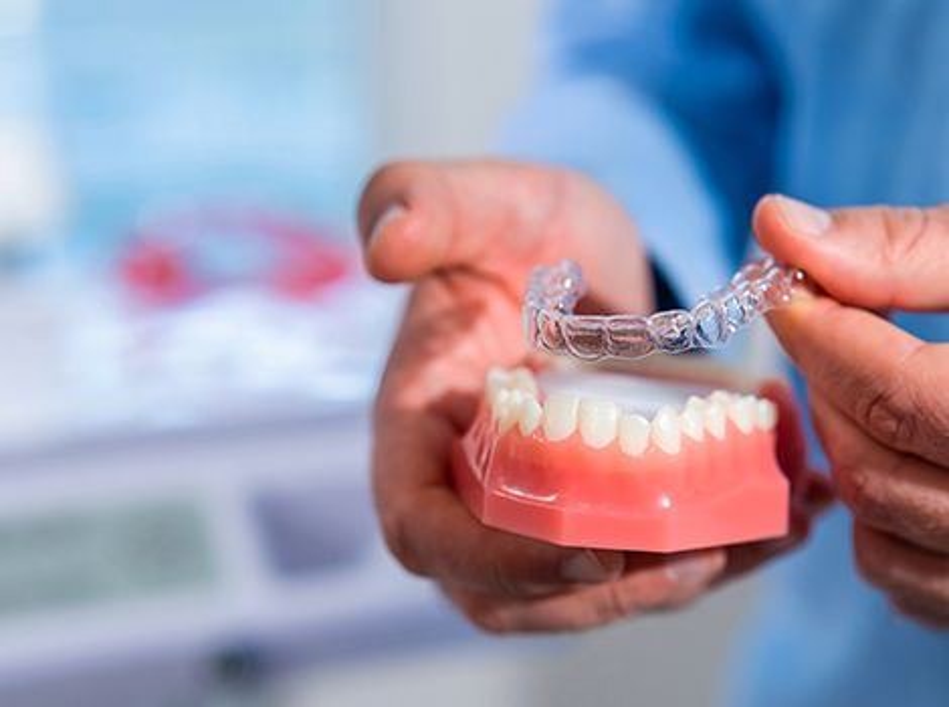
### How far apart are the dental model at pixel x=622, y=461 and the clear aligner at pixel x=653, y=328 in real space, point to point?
2.9 cm

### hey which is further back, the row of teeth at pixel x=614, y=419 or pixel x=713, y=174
Pixel x=713, y=174

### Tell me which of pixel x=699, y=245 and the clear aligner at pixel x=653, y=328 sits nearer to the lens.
The clear aligner at pixel x=653, y=328

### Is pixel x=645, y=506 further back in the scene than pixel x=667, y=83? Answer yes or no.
No

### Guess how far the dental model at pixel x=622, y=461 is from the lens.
43.9 cm

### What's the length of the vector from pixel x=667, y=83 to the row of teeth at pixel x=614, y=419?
21.9 cm

